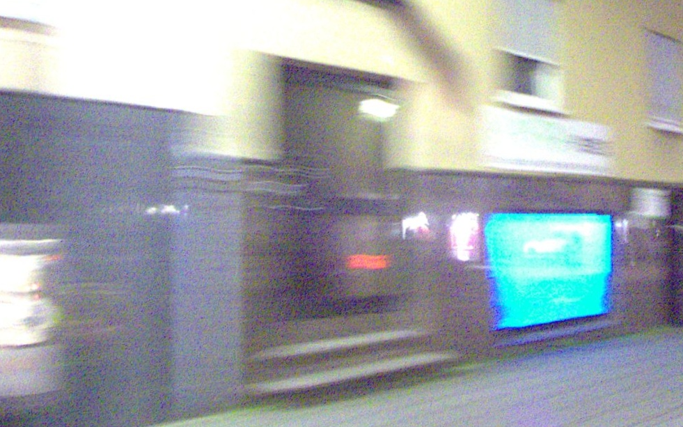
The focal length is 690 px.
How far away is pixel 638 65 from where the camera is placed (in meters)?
9.40

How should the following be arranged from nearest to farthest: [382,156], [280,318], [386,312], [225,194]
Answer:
[225,194] → [280,318] → [386,312] → [382,156]

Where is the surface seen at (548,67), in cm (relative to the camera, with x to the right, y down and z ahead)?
(261, -177, 844)

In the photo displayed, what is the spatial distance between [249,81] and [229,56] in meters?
0.25

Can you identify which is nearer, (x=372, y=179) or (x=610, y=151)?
(x=372, y=179)

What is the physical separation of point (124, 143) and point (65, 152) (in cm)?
39

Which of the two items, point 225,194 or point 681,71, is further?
point 681,71

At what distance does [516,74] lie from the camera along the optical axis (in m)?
8.12

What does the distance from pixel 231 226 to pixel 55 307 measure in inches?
53.8

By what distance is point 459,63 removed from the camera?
7.31 m

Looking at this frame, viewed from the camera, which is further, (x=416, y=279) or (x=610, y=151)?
(x=610, y=151)

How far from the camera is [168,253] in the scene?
5.33 m

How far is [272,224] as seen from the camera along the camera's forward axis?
6150 mm

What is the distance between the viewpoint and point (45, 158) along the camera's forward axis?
4.86 metres

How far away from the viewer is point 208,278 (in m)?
5.45

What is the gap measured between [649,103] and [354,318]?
5.81 meters

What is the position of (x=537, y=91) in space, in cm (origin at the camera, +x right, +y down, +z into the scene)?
(243, -145, 832)

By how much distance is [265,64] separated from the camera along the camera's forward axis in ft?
20.1

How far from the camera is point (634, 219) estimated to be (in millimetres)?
9042

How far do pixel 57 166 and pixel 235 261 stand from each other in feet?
4.77

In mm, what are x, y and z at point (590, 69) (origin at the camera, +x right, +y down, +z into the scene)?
(3248, -1810, 8688)

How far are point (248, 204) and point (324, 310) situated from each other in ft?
4.34

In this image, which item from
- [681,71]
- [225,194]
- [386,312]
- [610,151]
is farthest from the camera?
[681,71]
